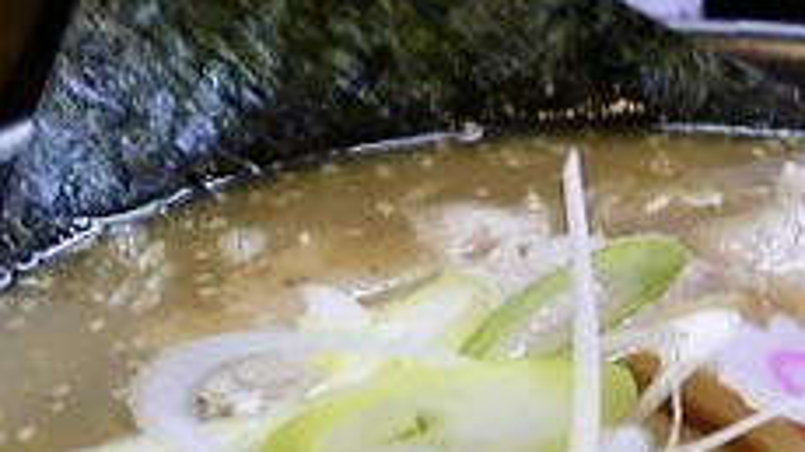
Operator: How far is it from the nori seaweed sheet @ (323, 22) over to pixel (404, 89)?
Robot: 1.7 centimetres.
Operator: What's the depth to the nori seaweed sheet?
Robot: 44.5 centimetres.
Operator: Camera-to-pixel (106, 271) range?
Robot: 42.4 centimetres.
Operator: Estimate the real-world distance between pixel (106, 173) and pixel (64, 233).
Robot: 1.0 centimetres.
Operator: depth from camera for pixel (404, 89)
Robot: 45.5 centimetres.
